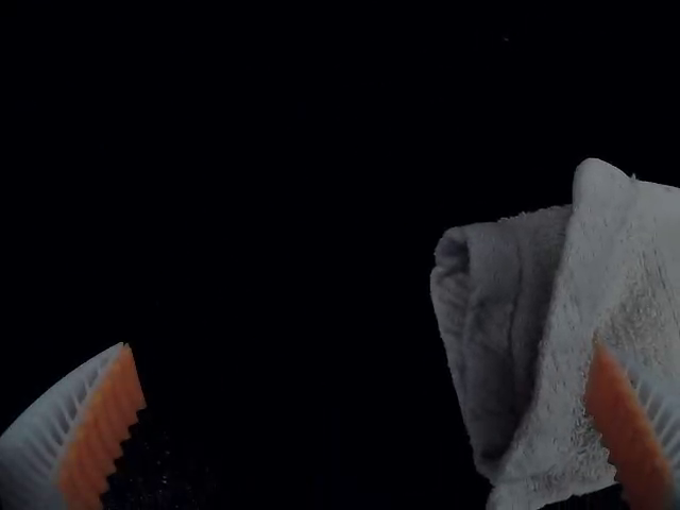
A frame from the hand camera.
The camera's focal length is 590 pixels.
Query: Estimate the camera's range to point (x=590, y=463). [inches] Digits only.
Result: 6.2
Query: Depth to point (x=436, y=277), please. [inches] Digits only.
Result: 7.0
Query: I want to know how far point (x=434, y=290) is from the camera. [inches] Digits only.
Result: 7.0
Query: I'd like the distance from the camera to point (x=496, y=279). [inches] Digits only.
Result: 6.6
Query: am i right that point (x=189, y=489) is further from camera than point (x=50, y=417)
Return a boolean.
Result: True
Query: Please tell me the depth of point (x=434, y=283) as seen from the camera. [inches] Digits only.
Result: 7.0
